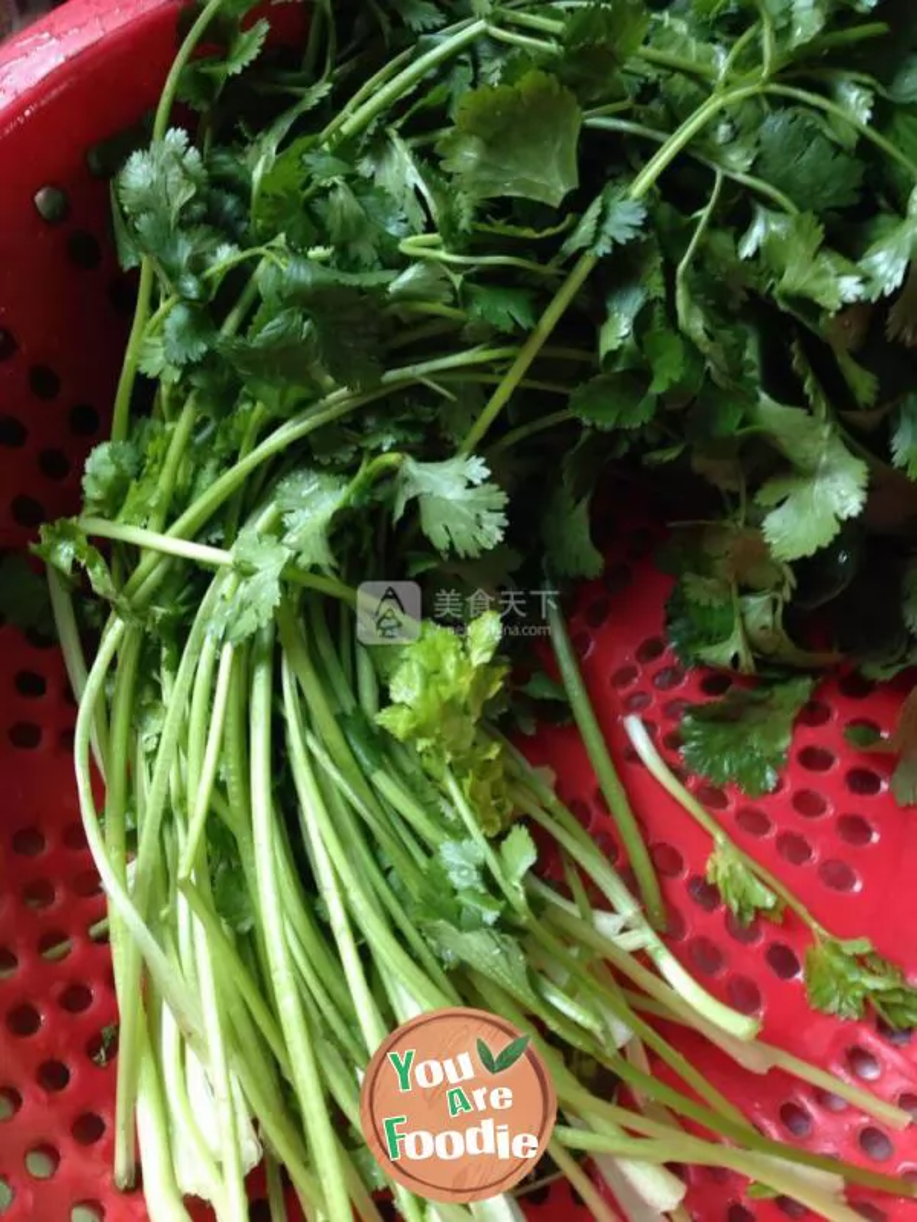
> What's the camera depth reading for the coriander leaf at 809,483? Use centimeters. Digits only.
50.9
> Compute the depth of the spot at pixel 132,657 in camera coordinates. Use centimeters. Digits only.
52.3
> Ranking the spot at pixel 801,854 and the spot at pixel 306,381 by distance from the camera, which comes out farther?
spot at pixel 801,854
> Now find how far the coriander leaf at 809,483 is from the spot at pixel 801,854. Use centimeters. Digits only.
13.4
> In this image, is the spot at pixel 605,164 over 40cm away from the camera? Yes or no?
Yes
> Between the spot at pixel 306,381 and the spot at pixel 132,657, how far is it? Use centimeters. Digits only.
9.7
